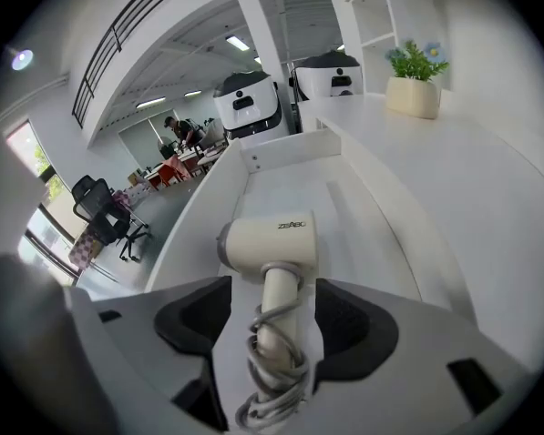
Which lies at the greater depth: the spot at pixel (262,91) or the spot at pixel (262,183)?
spot at pixel (262,91)

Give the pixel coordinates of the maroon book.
Not visible

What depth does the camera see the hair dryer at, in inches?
5.4

